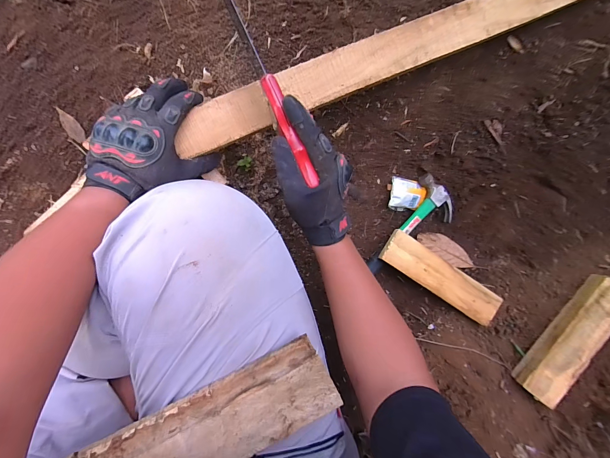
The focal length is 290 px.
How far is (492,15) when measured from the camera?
17.69 inches

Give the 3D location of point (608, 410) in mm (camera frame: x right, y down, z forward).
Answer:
(514, 307, 487)

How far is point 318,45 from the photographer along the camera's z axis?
491mm

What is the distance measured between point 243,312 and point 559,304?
592mm

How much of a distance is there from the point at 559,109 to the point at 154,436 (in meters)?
0.80

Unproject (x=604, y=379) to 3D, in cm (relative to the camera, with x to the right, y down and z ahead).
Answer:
(53.2, 26.6, 51.0)

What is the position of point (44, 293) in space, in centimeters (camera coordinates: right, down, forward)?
(-21.0, 5.2, 23.5)

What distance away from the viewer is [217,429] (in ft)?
0.95

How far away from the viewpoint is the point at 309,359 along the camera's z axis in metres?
0.30

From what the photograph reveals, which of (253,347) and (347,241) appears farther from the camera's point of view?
(347,241)

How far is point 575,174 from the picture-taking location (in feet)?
1.82

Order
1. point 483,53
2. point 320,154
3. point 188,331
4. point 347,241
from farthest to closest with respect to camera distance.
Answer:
point 483,53 > point 347,241 > point 320,154 > point 188,331

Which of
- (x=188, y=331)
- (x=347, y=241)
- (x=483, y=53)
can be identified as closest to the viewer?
(x=188, y=331)

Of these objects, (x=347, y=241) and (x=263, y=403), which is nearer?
(x=263, y=403)

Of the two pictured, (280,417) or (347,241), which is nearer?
(280,417)

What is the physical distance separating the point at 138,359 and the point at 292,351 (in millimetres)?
155

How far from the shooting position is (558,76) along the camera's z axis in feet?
1.76

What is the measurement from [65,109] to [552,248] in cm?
88.0

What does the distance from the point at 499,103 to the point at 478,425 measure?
59.2 cm

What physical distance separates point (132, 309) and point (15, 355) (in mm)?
82

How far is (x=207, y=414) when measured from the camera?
0.941 ft

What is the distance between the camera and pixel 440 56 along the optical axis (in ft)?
1.47

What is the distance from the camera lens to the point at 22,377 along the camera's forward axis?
0.20 metres
